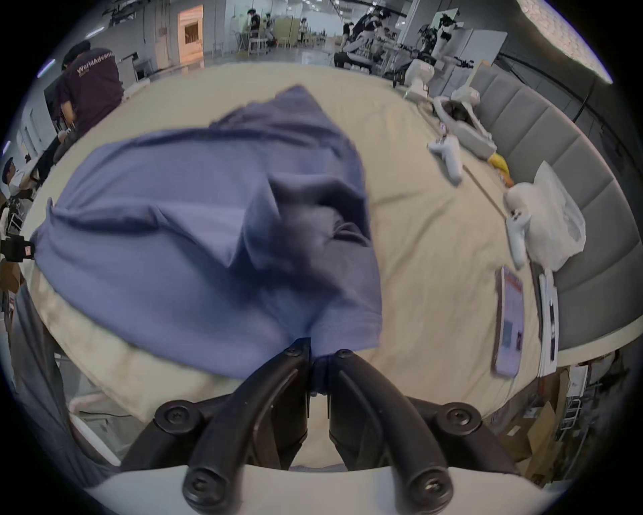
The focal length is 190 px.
The depth of the spot at pixel (342,99) is fourteen inches.
The depth of the spot at pixel (430,128) is fifteen inches.
The depth of the spot at pixel (235,334) is five inches.
